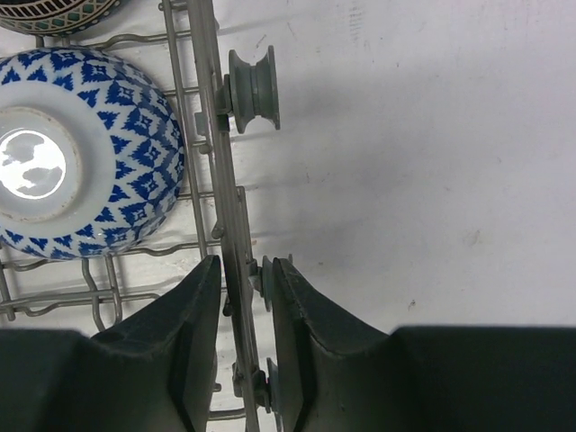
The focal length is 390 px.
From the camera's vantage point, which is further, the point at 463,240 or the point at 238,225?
the point at 463,240

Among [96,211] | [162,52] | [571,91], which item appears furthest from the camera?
[571,91]

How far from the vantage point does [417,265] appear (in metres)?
0.245

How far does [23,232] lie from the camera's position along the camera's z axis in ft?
0.548

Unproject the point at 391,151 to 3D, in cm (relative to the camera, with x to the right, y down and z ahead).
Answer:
(5.8, -3.7, 22.9)

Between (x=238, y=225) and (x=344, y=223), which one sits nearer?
(x=238, y=225)

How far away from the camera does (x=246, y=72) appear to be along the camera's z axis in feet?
0.424

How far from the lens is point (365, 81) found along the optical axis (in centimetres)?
22.0

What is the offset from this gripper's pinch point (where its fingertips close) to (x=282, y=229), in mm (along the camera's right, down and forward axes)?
(13, -10, 85)

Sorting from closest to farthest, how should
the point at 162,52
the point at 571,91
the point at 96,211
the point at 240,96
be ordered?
the point at 240,96
the point at 96,211
the point at 162,52
the point at 571,91

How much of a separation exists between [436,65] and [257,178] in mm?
116

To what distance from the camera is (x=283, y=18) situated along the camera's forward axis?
209mm

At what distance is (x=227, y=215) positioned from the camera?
0.476 feet

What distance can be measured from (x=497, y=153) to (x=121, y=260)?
0.229 meters

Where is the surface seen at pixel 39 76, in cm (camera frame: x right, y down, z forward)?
(-10.6, -5.9, 15.6)

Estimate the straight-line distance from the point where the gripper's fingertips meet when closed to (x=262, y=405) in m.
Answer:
0.058

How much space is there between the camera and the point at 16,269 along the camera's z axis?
0.224 m

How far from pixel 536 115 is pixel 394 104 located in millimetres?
81

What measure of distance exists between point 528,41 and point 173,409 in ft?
0.831

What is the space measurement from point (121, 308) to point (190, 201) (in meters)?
0.081

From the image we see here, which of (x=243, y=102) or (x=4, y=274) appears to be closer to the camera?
(x=243, y=102)

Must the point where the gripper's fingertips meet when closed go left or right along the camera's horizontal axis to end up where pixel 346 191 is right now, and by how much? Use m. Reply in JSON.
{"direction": "right", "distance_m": 0.050}

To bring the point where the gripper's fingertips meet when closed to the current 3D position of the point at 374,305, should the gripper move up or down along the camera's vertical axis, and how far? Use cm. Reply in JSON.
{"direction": "down", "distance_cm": 3.8}

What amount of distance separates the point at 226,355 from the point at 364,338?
194 millimetres

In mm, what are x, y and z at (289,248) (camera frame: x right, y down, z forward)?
(0, 20, 237)

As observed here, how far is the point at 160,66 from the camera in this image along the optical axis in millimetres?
209

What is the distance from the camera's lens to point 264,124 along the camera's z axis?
0.220m
